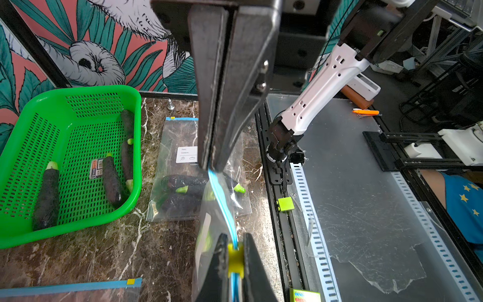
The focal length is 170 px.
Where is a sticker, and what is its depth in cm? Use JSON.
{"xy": [96, 164], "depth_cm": 46.6}
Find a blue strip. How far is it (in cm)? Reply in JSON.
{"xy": [168, 118], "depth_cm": 58.4}
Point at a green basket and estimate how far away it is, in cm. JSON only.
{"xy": [69, 128], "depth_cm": 51.2}
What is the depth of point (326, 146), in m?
0.621
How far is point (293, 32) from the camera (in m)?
0.091
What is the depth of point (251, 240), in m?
0.086
